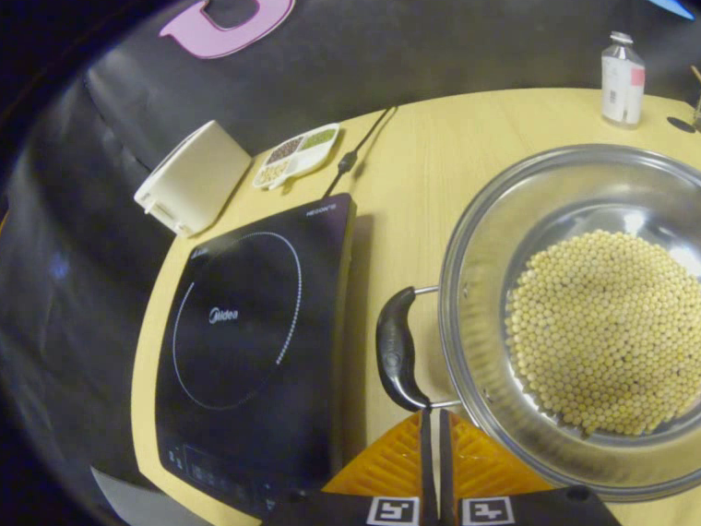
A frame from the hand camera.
Measured in 3D, the distance from the black induction cooktop at (255, 325) to the steel pot at (550, 191) is 28.2 cm.
The black induction cooktop at (255, 325) lies at roughly 25.6 cm from the camera.
Relative to the camera, point (211, 281) sits at a depth of 32.7 cm.
From the viewpoint, point (196, 303) is farther than point (567, 470) by approximately 22.1 cm.
From the viewpoint of this photo, the steel pot at (550, 191) is 19.0 cm away.
